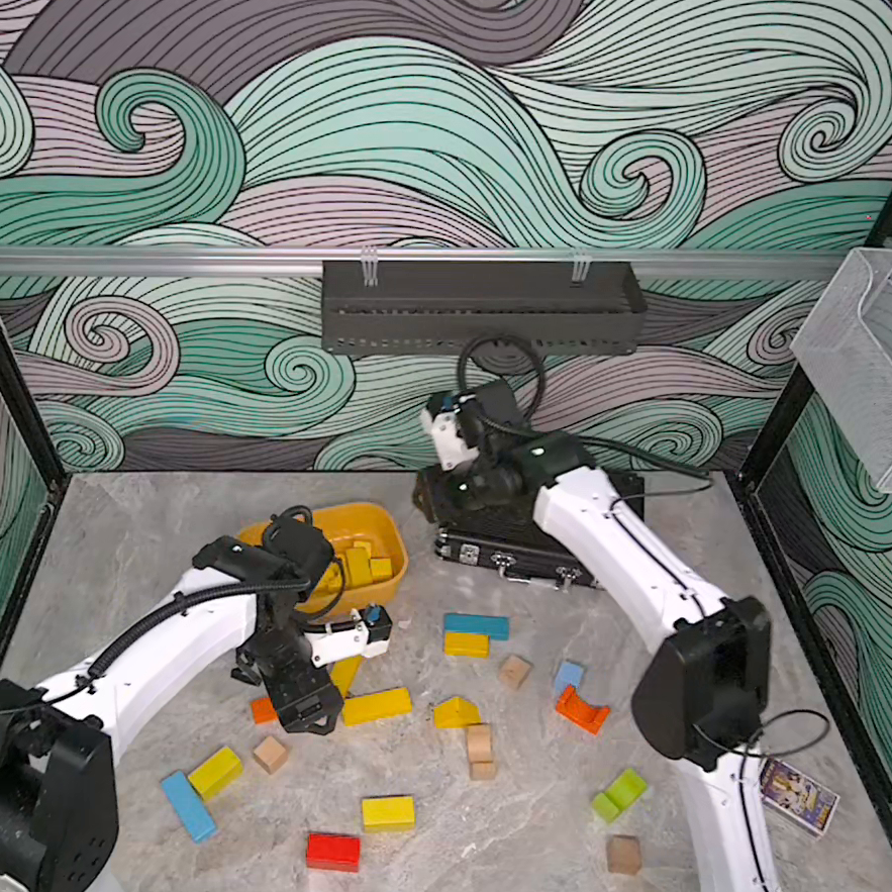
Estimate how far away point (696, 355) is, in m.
1.11
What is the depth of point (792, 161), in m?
0.89
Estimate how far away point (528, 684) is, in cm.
97.8
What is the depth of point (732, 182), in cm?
91.2
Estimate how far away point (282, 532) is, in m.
0.72
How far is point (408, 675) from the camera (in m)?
1.00
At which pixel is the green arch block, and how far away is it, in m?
(628, 787), 0.869 m
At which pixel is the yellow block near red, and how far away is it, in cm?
(384, 814), 85.5 cm
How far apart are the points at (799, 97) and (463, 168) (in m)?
0.39
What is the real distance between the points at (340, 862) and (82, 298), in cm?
81.6
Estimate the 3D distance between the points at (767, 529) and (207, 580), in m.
1.02
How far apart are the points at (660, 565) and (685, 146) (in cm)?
57.3
